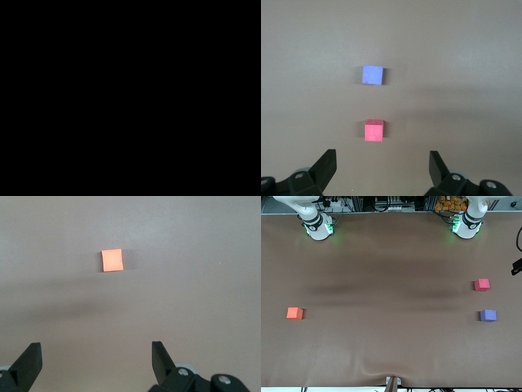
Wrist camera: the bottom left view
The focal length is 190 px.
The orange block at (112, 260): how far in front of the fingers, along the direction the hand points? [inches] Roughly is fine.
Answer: 16 inches forward.
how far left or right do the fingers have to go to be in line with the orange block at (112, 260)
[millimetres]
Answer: 25 millimetres right to line up with the orange block at (112, 260).
